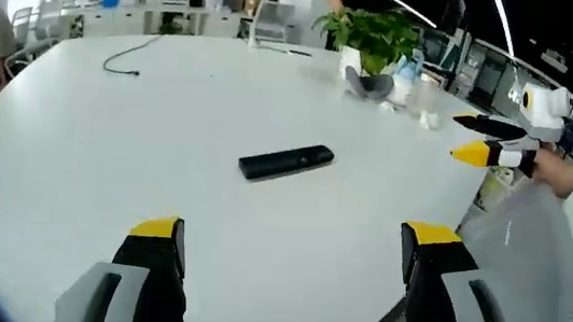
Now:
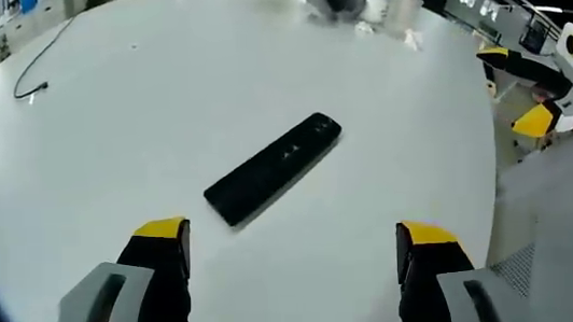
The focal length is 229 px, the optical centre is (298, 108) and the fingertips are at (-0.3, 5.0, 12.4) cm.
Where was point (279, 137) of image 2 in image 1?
[293, 149]
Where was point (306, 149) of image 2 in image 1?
[308, 161]
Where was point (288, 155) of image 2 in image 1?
[295, 159]
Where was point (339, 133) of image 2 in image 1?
[332, 159]
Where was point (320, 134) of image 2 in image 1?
[319, 155]
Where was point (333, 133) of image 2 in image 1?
[328, 158]
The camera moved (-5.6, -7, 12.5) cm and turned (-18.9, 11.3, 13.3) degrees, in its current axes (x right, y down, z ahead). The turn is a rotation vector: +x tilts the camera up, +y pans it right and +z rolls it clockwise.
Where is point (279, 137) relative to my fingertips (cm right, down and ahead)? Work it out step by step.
Match in image 1: (293, 149)
Lens distortion: small
Corrected for the turn = (293, 149) rotated by (18.9, -11.3, -13.3) degrees = (248, 79)
Disparity in y = 79 − 137 = -58 px
Pixels from centre = 79 − 108 = -29 px
Depth = (focal length × move down − pixels from centre × move ahead) / disparity = (229 × (-7) − (-29) × 12.5) / (-58) = (-1603 − (-362.5)) / (-58) = -1240.5 / (-58) = 21.4 cm
Right of the camera = (x − centre x) × depth / focal length = (279 − 298) × 21.4 / 229 = -1.8 cm
Down from the camera = (y − centre y) × depth / focal length = (137 − 108) × 21.4 / 229 = 2.7 cm
Offset = (right, down, depth) − fingertips = (-1.8, 2.7, 21.4) − (-0.3, 5.0, 12.4) = (-1.5, -2.3, 9.0) cm
Between the fingers? no
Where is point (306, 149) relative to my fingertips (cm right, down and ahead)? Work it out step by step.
Match in image 1: (308, 161)
Lens distortion: small
Corrected for the turn = (308, 161) rotated by (18.9, -11.3, -13.3) degrees = (266, 87)
Disparity in y = 87 − 149 = -62 px
Pixels from centre = 87 − 108 = -21 px
Depth = (focal length × move down − pixels from centre × move ahead) / disparity = (229 × (-7) − (-21) × 12.5) / (-62) = (-1603 − (-262.5)) / (-62) = -1340.5 / (-62) = 21.6 cm
Right of the camera = (x − centre x) × depth / focal length = (306 − 298) × 21.6 / 229 = 0.8 cm
Down from the camera = (y − centre y) × depth / focal length = (149 − 108) × 21.6 / 229 = 3.9 cm
Offset = (right, down, depth) − fingertips = (0.8, 3.9, 21.6) − (-0.3, 5.0, 12.4) = (1.1, -1.1, 9.2) cm
Between the fingers? no
